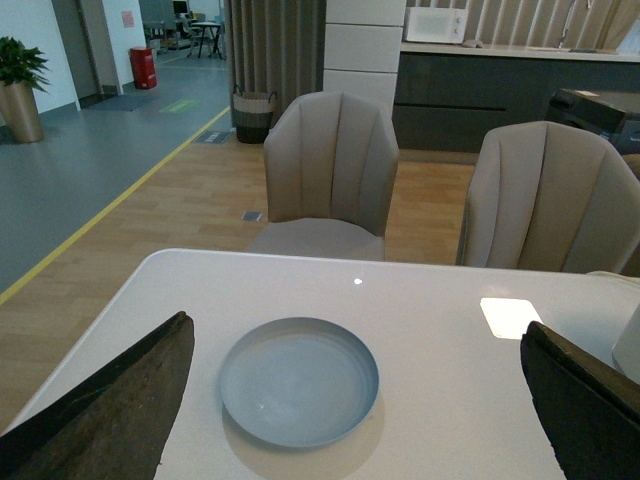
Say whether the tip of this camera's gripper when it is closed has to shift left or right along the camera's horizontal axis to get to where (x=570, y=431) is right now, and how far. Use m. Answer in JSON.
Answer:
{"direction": "right", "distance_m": 0.043}

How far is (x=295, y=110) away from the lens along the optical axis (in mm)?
1179

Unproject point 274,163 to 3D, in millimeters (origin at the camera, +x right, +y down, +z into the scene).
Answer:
(-137, -250, 1220)

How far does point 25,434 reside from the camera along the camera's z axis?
0.199 ft

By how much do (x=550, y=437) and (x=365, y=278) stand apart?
66.9cm

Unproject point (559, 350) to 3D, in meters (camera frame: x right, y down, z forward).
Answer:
(0.052, 0.023, 0.086)

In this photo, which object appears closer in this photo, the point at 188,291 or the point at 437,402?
the point at 437,402

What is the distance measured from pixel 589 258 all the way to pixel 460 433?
93.6 centimetres

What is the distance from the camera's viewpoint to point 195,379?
533mm

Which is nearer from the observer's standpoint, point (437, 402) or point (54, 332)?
point (437, 402)

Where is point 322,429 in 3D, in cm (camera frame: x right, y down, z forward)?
(0.4, 21.6, 46.7)

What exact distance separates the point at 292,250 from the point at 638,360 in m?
0.916

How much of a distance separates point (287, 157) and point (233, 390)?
2.772 ft

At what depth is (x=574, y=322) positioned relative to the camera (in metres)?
0.660

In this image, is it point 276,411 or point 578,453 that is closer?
point 578,453

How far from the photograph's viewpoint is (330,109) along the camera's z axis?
1.187m

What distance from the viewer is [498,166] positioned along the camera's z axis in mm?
1122

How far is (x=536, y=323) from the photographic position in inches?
3.82

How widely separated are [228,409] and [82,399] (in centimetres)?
44.5

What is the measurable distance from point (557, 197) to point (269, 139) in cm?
85.8

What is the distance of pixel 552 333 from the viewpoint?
9.1 cm

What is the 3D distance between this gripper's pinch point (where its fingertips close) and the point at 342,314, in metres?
0.567

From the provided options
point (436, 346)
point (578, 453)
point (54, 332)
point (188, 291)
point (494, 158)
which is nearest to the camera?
point (578, 453)

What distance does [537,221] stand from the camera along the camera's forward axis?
1189 mm

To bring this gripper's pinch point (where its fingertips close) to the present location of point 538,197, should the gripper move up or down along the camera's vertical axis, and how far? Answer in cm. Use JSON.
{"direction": "up", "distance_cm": 16.3}

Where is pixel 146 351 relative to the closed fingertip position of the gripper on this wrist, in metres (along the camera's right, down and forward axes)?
(-0.044, 0.000, -0.021)

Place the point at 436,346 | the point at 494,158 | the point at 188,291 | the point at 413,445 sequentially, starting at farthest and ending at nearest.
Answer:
1. the point at 494,158
2. the point at 188,291
3. the point at 436,346
4. the point at 413,445
